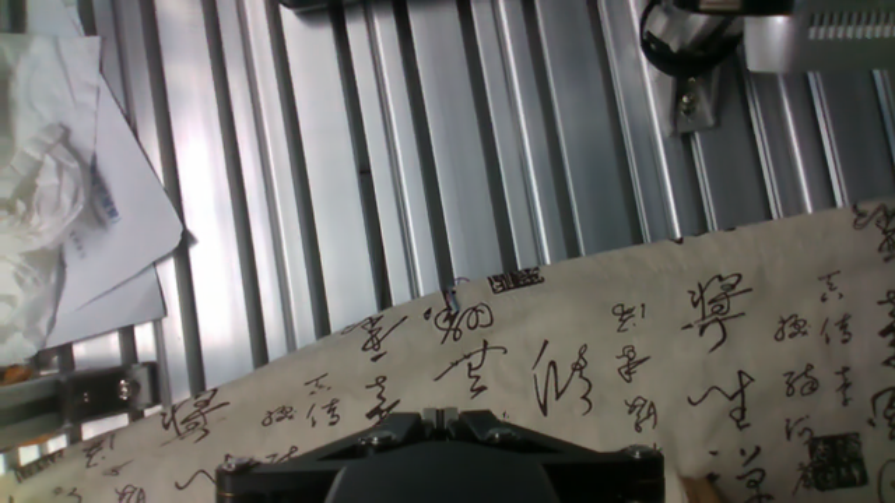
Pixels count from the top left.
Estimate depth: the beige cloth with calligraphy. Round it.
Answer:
0.36 m
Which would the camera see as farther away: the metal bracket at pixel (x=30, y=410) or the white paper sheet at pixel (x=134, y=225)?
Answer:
the white paper sheet
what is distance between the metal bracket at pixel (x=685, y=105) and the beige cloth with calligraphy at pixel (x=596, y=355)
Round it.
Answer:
0.15 m
